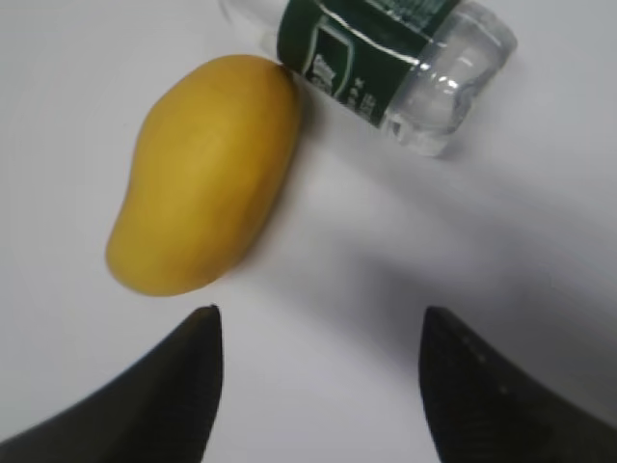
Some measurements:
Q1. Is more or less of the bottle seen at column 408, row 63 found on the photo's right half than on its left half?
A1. more

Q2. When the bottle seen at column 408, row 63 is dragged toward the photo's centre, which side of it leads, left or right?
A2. left

